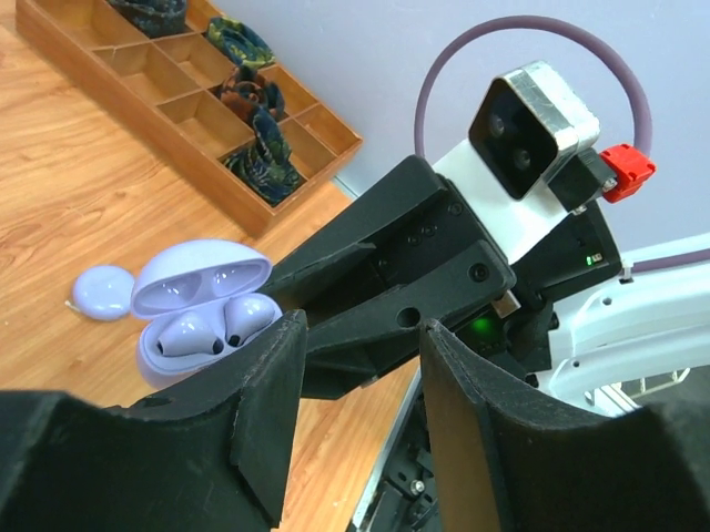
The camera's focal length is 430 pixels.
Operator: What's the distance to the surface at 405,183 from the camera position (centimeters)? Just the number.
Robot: 18.5
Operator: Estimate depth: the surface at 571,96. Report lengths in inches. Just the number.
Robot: 6.4
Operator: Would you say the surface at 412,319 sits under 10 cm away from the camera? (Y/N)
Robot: N.
